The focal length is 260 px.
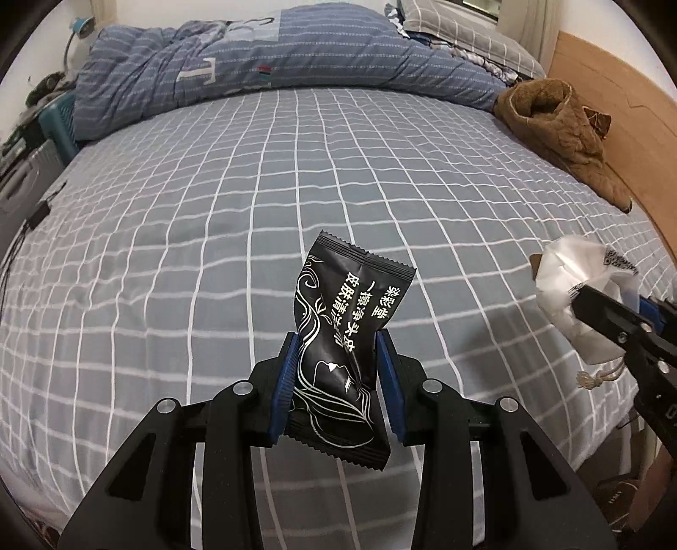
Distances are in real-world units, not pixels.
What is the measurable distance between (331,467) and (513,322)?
195 millimetres

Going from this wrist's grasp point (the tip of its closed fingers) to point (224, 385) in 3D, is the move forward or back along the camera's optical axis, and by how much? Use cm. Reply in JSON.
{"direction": "forward", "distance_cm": 2.6}

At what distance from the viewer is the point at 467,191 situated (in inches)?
12.31

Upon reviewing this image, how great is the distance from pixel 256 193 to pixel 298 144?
0.153m

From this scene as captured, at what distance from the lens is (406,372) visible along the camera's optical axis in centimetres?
8.7

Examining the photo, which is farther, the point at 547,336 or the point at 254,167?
the point at 254,167

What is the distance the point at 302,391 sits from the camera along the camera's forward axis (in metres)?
0.100

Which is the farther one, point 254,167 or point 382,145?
point 382,145

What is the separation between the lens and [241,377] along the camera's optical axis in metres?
0.163

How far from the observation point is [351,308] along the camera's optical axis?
127 mm

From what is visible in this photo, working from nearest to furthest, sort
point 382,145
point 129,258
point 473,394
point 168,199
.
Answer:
point 473,394, point 129,258, point 168,199, point 382,145

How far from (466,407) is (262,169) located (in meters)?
0.345

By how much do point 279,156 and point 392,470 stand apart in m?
0.386

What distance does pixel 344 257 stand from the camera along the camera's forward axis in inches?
5.53

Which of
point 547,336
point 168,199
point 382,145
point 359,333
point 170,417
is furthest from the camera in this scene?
point 382,145

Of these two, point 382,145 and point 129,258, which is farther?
point 382,145

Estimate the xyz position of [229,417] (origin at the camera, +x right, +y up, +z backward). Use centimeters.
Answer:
(-3.0, -4.0, -6.2)

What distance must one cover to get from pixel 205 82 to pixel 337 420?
0.834 m

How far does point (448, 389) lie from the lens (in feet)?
0.243

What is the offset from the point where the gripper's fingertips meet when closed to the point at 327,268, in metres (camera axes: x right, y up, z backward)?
(-0.004, 0.040, -0.006)

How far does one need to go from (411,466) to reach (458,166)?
0.412 meters

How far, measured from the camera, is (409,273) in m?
0.137

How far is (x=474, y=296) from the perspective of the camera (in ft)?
0.702

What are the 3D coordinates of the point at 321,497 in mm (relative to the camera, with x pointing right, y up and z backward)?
(-9, -135, -118)

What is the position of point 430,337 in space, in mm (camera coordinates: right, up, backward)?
(74, -46, -191)

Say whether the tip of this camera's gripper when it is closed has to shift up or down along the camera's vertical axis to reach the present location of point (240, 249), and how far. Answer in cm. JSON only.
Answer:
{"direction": "up", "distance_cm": 6.1}

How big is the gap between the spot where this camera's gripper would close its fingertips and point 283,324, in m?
0.073
